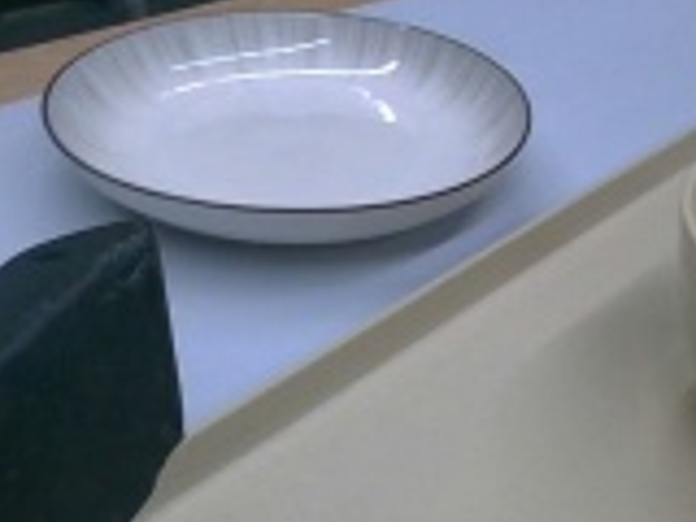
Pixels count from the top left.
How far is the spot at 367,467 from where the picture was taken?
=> Somewhere near 25.1 centimetres.
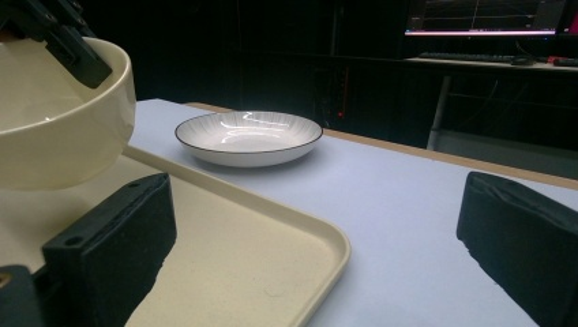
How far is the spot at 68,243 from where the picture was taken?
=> Somewhere near 5.3 centimetres.
